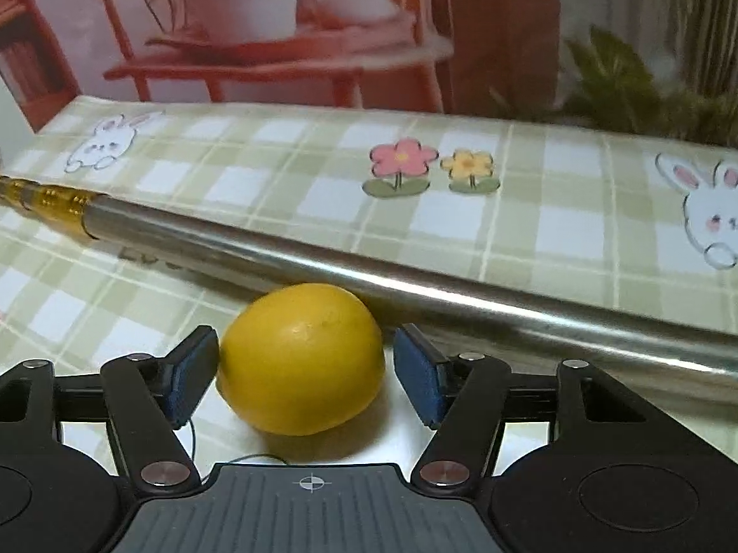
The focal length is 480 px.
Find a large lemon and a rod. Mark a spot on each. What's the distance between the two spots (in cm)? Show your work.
Large lemon: at (301, 360), depth ≈ 14.9 cm
Rod: at (524, 328), depth ≈ 15.9 cm
Offset in the image plane ≈ 8.1 cm
Depth offset = 15.9 - 14.9 = 1.0 cm
Distance = √(offset in the image plane² + depth offset²) = √(8.1² + 1.0²) = 8.2 cm
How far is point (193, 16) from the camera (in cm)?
51.3
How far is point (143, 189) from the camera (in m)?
0.320
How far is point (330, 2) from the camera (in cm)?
45.3
